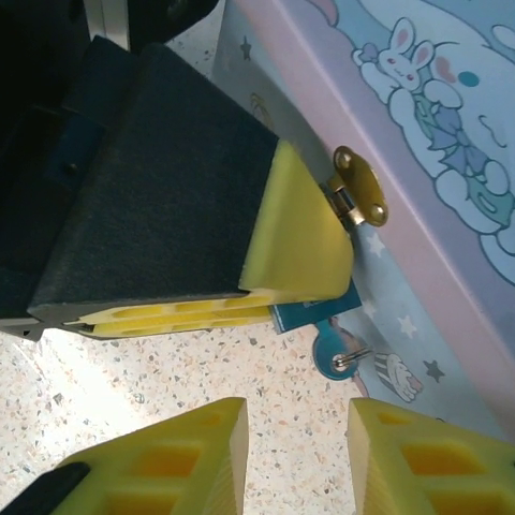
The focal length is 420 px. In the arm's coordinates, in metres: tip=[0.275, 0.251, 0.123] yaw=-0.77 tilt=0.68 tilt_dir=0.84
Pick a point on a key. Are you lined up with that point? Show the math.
Key: pixel (333, 359)
Where the gripper would land, going straight down: (303, 385)
Error right in the picture ≈ 0.010 m
Error up in the picture ≈ 0.013 m
Picture right, in the arm's axes = (cos(yaw), sin(yaw)) = (cos(-0.77), sin(-0.77)) = (0.718, -0.696)
Picture up, in the arm's axes = (-sin(yaw), cos(yaw)) = (0.696, 0.718)
Move = error right * picture right + error up * picture up = 0.010 * (0.718, -0.696) + 0.013 * (0.696, 0.718) = (0.016, 0.002) m
Goal = tip + move = (0.275, 0.251) + (0.016, 0.002) = (0.291, 0.253) m
Length of the move = sqrt(0.016^2 + 0.002^2) = 0.016 m
Lined up (within 0.02 m)? 0.016 < 0.02, so yes
